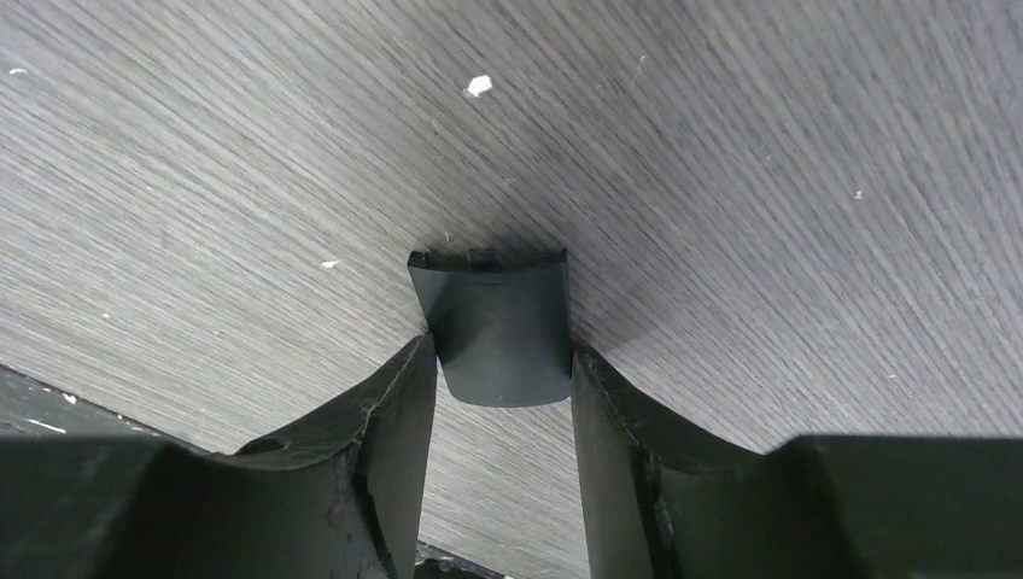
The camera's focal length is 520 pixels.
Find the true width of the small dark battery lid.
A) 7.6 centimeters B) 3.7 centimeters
B
